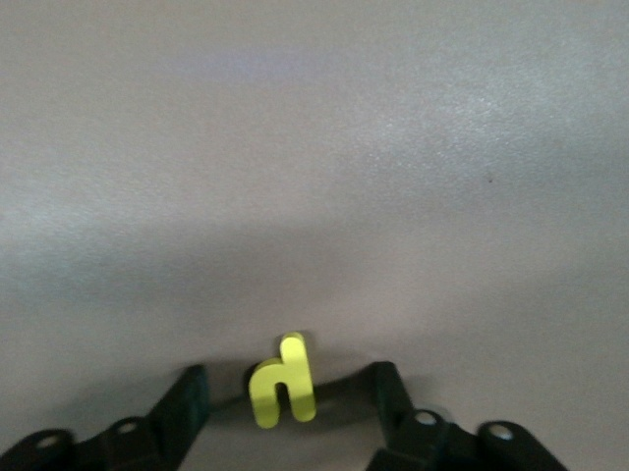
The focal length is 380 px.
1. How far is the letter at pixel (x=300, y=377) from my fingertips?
0.024 meters away.
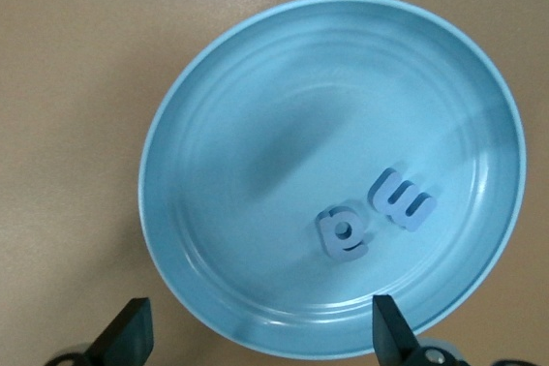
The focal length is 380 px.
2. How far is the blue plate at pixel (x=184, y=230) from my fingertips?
0.063 meters away.
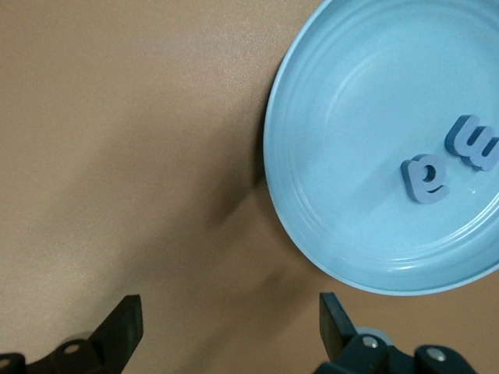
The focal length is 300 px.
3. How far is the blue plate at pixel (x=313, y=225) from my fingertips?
0.067 meters away.
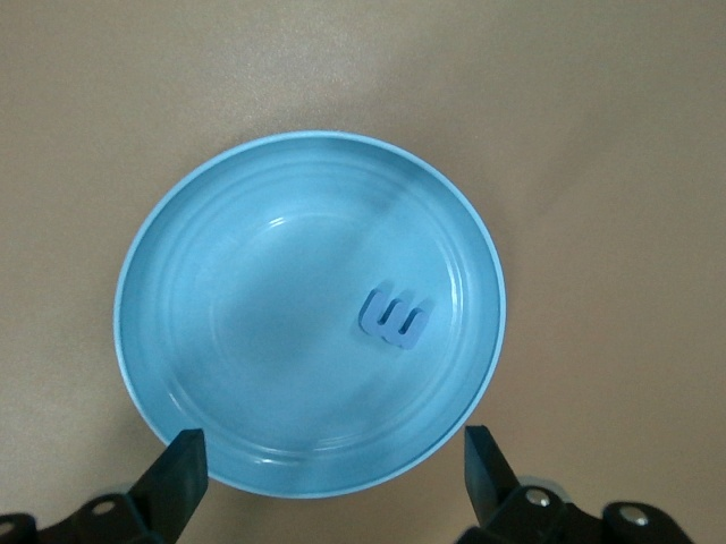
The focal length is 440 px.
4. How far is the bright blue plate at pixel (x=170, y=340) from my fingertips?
0.114 meters away.
